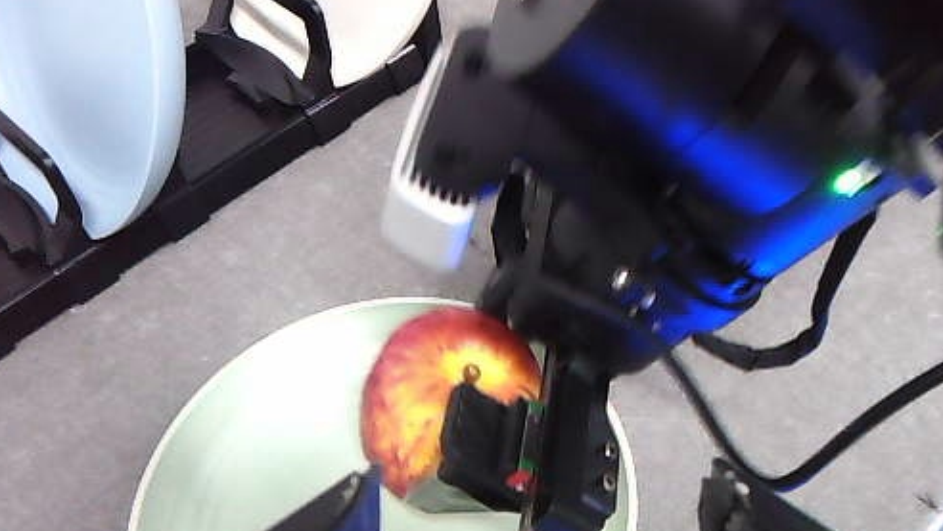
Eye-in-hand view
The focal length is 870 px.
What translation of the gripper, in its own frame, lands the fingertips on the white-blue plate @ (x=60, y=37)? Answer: To get to the white-blue plate @ (x=60, y=37): 245 mm to the left, 49 mm up and 350 mm forward.
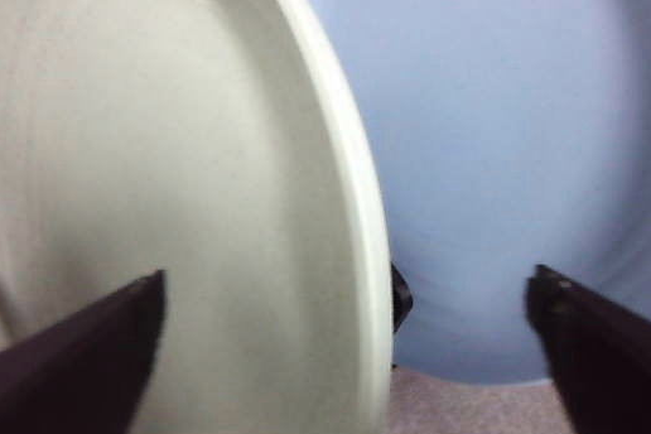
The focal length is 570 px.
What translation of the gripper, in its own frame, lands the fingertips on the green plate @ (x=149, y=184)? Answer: To get to the green plate @ (x=149, y=184): 59 mm to the left, 8 mm up and 44 mm forward.
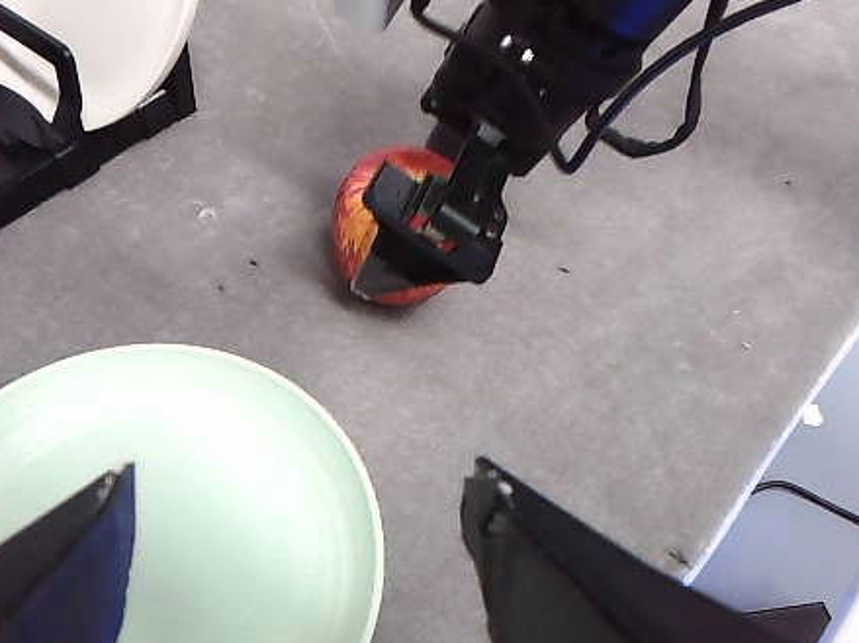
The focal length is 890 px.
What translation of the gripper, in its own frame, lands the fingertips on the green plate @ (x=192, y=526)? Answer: To get to the green plate: 47 mm to the left, 147 mm down and 209 mm forward.
